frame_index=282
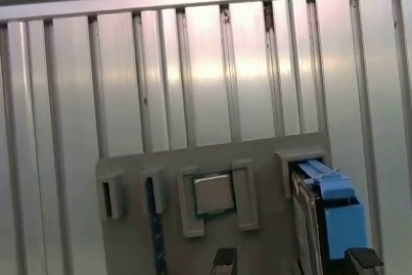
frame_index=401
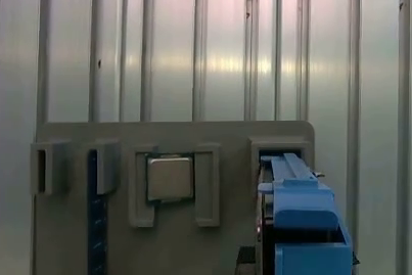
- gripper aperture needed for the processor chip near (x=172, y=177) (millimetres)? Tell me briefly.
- Approximately 33 millimetres.
